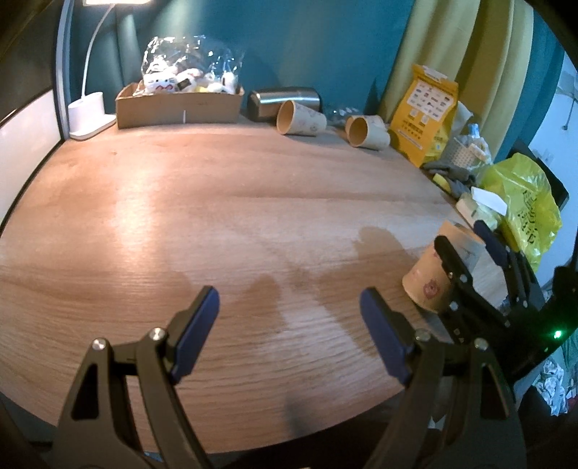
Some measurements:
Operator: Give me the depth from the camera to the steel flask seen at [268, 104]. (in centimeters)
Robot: 39.4 centimeters.
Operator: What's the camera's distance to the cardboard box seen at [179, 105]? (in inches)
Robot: 12.7 inches.
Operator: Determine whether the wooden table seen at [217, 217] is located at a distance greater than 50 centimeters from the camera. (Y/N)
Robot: N.
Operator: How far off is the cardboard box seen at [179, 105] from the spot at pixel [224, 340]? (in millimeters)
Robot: 396 millimeters.
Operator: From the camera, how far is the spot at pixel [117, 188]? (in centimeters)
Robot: 21.1 centimeters.
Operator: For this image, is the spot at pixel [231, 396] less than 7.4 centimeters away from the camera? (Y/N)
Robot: N.
